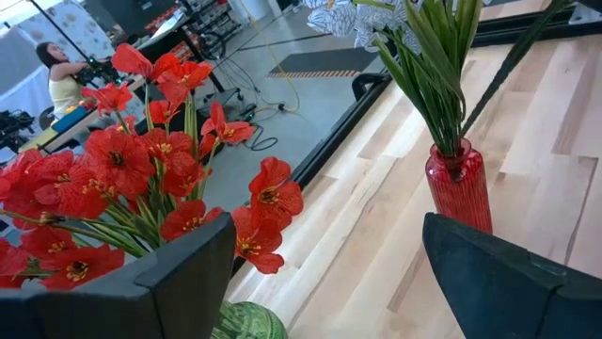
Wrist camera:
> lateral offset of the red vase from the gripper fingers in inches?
Close to 5.0 in to the right.
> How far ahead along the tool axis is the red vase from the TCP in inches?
6.5 in along the approach axis.
